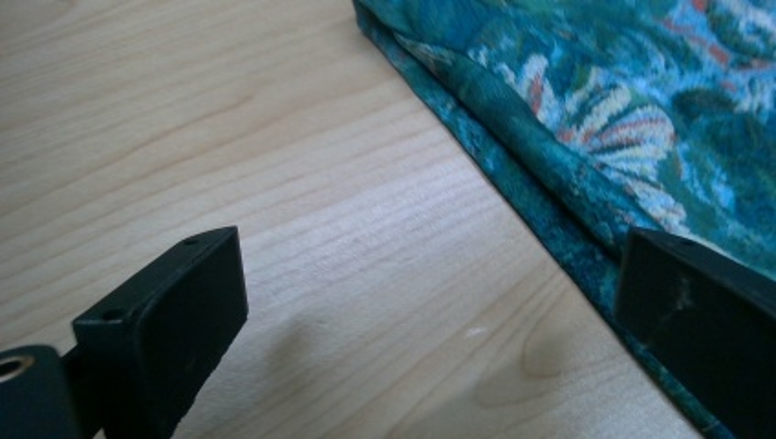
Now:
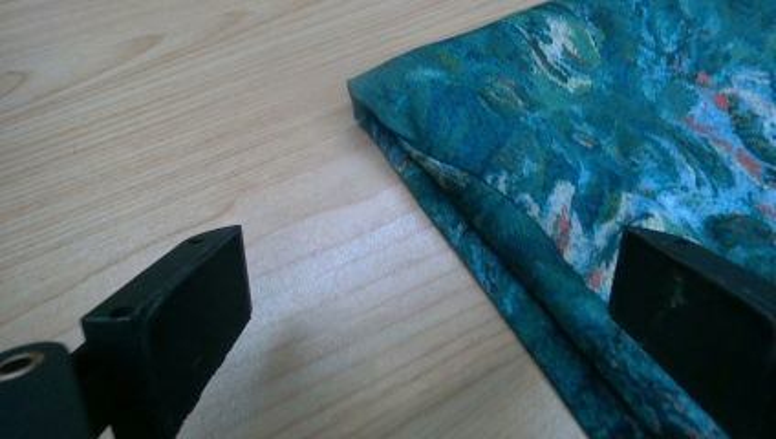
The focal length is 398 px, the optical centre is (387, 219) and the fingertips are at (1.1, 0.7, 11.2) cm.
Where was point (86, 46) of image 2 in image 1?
out of view
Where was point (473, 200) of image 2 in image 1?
[457, 74]
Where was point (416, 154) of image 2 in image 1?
[409, 44]
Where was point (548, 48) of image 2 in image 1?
out of view
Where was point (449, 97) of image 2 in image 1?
out of view
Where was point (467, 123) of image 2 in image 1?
[453, 11]
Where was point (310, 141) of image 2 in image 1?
[317, 46]
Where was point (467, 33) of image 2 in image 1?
out of view
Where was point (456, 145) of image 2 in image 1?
[443, 29]
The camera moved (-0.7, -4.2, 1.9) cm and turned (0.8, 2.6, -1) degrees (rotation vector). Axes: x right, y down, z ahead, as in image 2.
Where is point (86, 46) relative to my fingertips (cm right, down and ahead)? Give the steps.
Match in image 1: out of view, so can't triangulate
Depth by eye ≈ 16.1 cm
Right of the camera ≈ -12.3 cm
Down from the camera ≈ -7.1 cm
Offset = (right, down, depth) - fingertips = (-12.3, -7.1, 16.1) - (1.1, 0.7, 11.2) = (-13.4, -7.8, 4.9) cm
Would the fingertips close on that exact spot? no
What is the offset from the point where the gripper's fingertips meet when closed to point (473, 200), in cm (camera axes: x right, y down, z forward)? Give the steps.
Match in image 1: (457, 74)
Lens distortion: small
With the camera's turn undone = (457, 74) rotated by (-0.8, -2.6, 1) degrees = (441, 82)
Disparity in y = 82 - 200 = -118 px
Pixels from centre = 82 - 219 = -137 px
Depth = (focal length · move down - pixels from centre · move ahead) / disparity = (398 · (-4.2) - (-137) · 1.9) / (-118) = (-1671.6 - (-260.3)) / (-118) = -1411.3 / (-118) = 12.0 cm
Right of the camera = (x - centre x) · depth / focal length = (473 - 387) · 12.0 / 398 = 2.6 cm
Down from the camera = (y - centre y) · depth / focal length = (200 - 219) · 12.0 / 398 = -0.6 cm
Offset = (right, down, depth) - fingertips = (2.6, -0.6, 12.0) - (1.1, 0.7, 11.2) = (1.5, -1.3, 0.8) cm
Would the fingertips close on that exact spot? maybe
